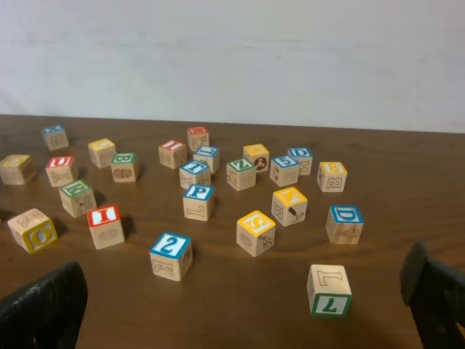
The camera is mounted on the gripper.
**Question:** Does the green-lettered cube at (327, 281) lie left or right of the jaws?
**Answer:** Right!

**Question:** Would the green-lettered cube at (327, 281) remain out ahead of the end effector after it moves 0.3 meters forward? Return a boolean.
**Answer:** false

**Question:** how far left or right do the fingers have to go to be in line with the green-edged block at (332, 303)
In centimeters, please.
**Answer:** 7.5 centimeters right.

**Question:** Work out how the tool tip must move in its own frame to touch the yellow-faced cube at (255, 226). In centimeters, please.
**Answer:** It's 1.4 centimeters right, 10.6 centimeters down and 19.0 centimeters forward in the gripper's frame.

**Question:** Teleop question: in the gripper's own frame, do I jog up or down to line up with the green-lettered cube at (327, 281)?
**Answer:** The gripper should go down.

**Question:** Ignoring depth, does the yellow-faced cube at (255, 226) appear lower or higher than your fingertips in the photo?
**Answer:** The yellow-faced cube at (255, 226) is higher in the photo.

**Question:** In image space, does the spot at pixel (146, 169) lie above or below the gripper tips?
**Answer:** In the picture, the spot at pixel (146, 169) is above the gripper tips.

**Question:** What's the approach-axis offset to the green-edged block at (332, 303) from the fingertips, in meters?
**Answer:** Close to 0.116 meters.

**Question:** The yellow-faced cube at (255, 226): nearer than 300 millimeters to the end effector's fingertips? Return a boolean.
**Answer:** true

